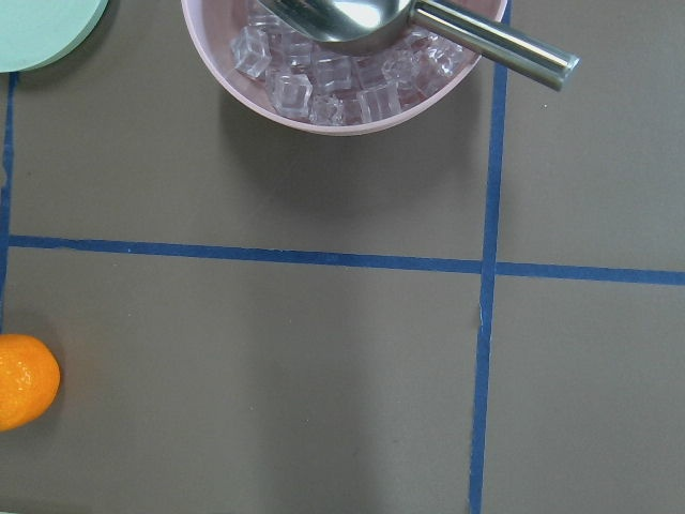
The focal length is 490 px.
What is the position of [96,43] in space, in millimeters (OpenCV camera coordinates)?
(-206, -177, 413)

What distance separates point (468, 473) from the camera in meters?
0.381

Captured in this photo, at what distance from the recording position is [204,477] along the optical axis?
0.401m

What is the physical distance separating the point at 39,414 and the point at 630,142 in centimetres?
50.7

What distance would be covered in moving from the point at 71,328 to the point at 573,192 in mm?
418

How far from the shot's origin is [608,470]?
37.1 centimetres

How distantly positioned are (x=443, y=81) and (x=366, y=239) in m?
0.130

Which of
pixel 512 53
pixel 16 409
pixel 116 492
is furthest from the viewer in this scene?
pixel 116 492

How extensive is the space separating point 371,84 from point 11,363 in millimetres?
334

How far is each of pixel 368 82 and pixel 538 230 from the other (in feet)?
0.555

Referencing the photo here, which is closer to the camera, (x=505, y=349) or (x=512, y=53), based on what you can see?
(x=512, y=53)

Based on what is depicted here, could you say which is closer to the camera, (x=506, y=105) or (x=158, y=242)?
(x=506, y=105)

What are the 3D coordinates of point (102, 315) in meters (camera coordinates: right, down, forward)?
(-0.200, 0.050, 0.410)

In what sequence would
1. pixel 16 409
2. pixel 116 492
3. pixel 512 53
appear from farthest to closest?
pixel 116 492, pixel 16 409, pixel 512 53

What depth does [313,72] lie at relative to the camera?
345mm

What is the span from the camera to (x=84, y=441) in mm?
411

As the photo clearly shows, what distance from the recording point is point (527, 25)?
379 mm

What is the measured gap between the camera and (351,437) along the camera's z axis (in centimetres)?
39.0

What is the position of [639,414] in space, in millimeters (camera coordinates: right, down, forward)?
(221, 119, 369)

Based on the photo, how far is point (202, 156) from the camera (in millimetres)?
403

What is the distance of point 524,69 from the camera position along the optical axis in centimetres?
26.3

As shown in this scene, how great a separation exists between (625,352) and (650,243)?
84 millimetres
